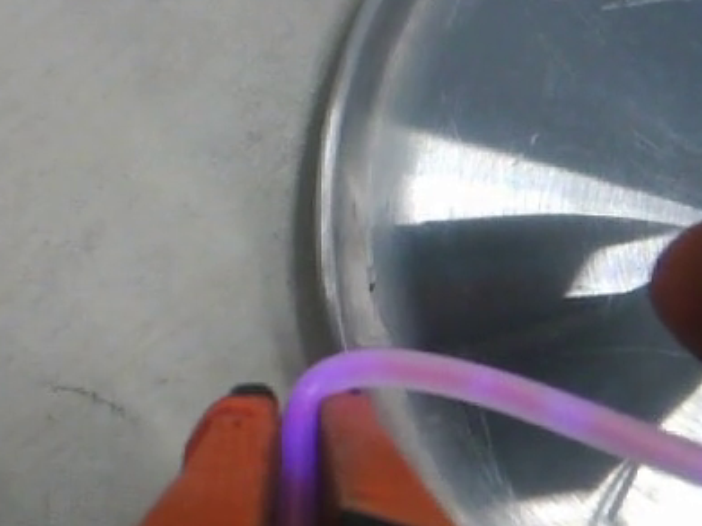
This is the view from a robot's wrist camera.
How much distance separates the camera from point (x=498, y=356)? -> 23.1 cm
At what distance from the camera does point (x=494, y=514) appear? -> 22.6 cm
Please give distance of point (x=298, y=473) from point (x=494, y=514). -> 13.9 cm
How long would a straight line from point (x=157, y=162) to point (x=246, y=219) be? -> 2.6 cm
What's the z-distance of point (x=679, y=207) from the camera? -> 24.6 cm
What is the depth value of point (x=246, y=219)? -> 21.7 cm
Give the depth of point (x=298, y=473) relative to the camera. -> 9.9 cm
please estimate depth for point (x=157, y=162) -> 21.3 cm
